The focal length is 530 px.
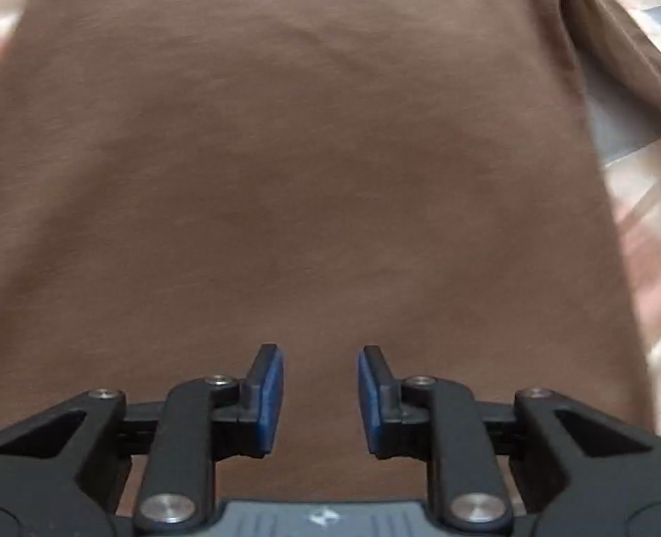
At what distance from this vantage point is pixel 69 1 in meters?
0.242

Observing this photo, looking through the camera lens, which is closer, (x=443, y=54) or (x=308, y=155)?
(x=308, y=155)

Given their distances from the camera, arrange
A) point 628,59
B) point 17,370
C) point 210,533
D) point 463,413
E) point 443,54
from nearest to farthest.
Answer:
point 210,533 < point 463,413 < point 17,370 < point 443,54 < point 628,59

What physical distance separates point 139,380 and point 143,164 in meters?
0.097

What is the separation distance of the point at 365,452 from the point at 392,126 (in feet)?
0.524

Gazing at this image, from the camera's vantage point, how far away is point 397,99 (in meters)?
0.269

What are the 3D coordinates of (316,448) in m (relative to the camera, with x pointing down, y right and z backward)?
(0.078, -0.006, -0.219)

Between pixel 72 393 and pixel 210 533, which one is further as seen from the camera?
pixel 72 393

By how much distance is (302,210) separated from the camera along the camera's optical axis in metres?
0.243

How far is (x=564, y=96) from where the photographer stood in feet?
1.048

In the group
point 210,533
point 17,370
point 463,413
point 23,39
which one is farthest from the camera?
point 23,39

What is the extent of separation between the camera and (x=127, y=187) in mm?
225

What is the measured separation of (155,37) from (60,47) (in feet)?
0.171

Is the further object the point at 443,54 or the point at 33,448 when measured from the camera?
the point at 443,54

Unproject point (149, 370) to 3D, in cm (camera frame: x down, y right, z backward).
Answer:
(4.3, -7.5, -21.1)

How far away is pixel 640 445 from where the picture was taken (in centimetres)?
7.4

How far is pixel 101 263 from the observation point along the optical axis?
0.707ft

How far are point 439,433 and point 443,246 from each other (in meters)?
0.182

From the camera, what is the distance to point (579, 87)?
0.328m

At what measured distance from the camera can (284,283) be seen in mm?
234

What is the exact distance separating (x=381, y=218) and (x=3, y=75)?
21.0cm

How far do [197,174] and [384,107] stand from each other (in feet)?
0.337

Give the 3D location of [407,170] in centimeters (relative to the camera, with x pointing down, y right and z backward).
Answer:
(-4.9, 3.9, -26.1)
